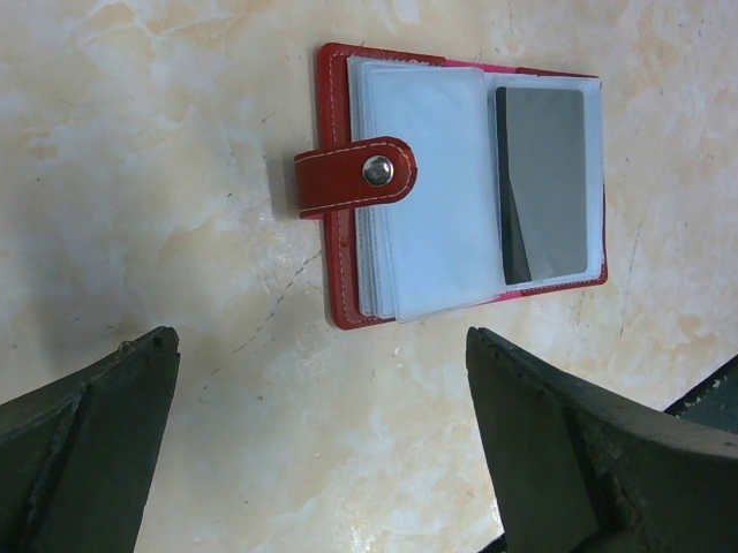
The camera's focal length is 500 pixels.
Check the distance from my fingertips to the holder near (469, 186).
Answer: 10.1 centimeters
